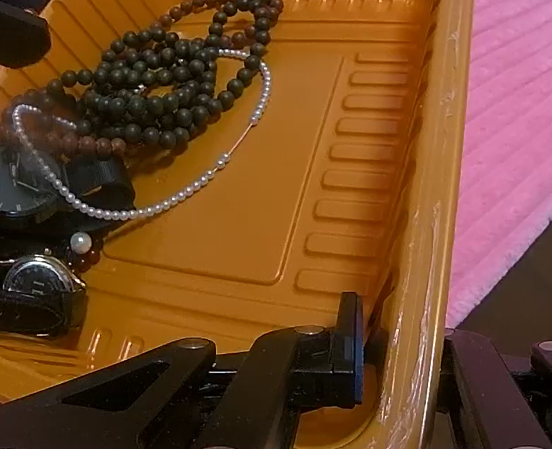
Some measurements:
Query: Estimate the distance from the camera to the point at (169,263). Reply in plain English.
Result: From the lens, the point at (169,263) is about 20.0cm away.
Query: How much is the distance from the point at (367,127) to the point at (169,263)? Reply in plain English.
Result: Going straight from the point at (367,127) to the point at (169,263) covers 9.2cm.
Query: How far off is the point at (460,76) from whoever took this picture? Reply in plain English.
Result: The point at (460,76) appears at a camera distance of 13.3cm.
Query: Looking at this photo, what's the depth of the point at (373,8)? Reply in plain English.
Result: The scene depth at the point at (373,8) is 23.8cm.
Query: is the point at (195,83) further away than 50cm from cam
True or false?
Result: False.
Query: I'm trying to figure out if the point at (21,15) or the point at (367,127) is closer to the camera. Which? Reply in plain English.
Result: From the camera's viewpoint, the closer of the point at (21,15) and the point at (367,127) is the point at (21,15).
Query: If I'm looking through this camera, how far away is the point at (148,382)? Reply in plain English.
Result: In camera coordinates, the point at (148,382) has a depth of 8.6cm.
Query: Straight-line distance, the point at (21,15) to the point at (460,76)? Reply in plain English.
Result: Going straight from the point at (21,15) to the point at (460,76) covers 13.2cm.
